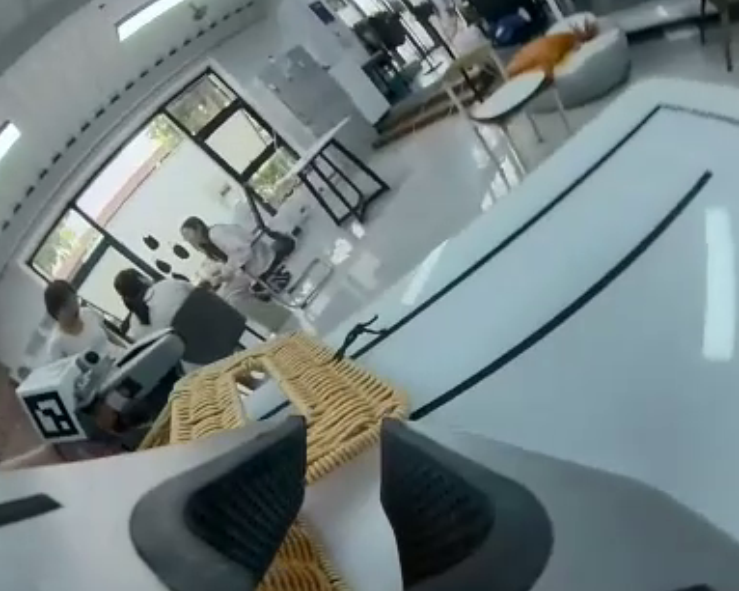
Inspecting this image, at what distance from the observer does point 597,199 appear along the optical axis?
6.62 inches

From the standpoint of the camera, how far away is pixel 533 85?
1100 millimetres

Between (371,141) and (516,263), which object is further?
(371,141)

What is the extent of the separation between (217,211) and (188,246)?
0.62 metres

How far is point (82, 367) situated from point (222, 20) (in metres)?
4.84

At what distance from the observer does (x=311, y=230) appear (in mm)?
3567

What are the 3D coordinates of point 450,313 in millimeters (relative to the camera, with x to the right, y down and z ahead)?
(58, 13, 207)

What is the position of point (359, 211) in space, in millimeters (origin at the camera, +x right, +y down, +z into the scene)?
(-86, -797, 2688)

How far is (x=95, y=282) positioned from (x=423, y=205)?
3.98 m

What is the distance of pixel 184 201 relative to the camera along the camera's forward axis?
329.3cm

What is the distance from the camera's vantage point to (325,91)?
11.209 feet

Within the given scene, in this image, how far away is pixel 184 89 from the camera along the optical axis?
296.0 cm

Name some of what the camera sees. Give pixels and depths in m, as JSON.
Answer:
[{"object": "lid", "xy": [282, 379], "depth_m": 0.208}]

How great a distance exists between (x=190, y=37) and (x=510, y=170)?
4099 millimetres

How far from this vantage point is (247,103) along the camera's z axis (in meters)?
3.47

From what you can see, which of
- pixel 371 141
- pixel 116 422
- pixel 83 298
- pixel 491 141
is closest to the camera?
pixel 116 422

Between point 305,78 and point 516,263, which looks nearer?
point 516,263

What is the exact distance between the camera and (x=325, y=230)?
3.23 m
